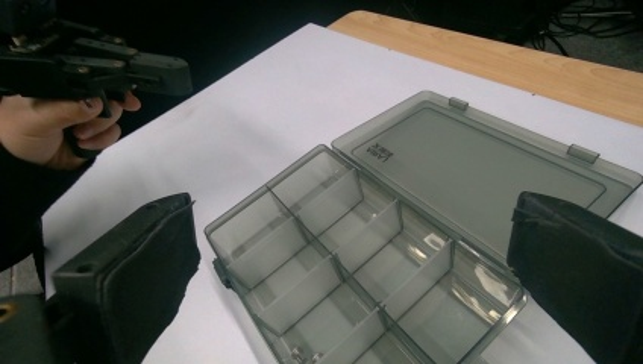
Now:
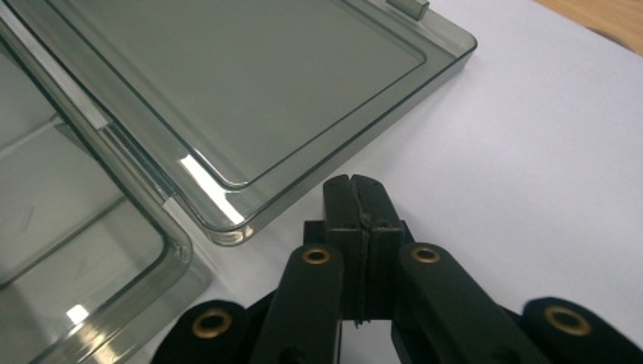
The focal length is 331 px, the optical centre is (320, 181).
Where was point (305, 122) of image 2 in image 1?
hidden
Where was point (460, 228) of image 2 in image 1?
out of view
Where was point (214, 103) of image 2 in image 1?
[477, 222]
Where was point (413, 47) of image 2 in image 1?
[594, 181]
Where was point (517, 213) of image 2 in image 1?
out of view
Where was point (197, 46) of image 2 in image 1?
[455, 189]
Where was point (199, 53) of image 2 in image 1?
[458, 194]
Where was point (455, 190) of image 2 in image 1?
out of view
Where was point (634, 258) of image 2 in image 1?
out of view
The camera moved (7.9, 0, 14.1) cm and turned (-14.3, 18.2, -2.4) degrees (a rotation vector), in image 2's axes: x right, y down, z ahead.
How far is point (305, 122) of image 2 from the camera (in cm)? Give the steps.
Same point in image 1: hidden, so can't triangulate
Depth by eye ~ 13.2 cm
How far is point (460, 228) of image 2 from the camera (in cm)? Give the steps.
Same point in image 1: out of view, so can't triangulate
Depth by eye ~ 11.7 cm
